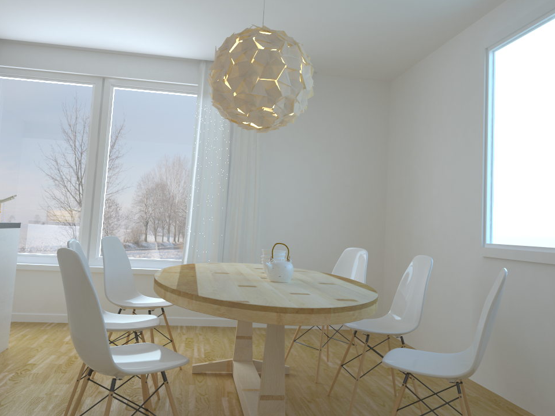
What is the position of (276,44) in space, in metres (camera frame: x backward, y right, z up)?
(-2.81, 0.00, 0.91)

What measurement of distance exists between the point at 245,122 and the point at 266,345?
1337 mm

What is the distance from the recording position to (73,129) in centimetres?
515

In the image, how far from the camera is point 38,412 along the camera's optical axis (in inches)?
107

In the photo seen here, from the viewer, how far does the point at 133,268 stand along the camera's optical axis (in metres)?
5.13

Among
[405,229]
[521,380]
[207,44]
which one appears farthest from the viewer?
[405,229]

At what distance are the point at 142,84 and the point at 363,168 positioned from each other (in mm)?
2508

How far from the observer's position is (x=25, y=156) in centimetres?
507

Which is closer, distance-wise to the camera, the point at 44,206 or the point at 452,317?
the point at 452,317

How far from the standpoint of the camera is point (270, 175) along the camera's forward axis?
538 centimetres

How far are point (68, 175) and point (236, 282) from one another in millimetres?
3167

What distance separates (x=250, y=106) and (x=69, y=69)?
10.1 feet

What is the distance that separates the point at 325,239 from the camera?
215 inches

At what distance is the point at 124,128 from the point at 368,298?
12.2 ft

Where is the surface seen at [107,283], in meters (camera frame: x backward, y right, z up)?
(-3.39, -1.12, -0.49)

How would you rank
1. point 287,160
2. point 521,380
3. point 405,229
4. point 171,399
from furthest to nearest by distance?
point 287,160 > point 405,229 > point 521,380 > point 171,399

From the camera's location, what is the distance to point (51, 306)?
4.99 m

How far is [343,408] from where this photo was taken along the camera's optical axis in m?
3.03

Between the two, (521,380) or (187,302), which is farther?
(521,380)

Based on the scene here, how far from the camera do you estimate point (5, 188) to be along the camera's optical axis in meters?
5.03

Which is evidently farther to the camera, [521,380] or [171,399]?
[521,380]

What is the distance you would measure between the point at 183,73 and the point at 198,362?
293 cm

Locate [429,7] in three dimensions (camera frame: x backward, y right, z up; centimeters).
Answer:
(-372, 113, 148)
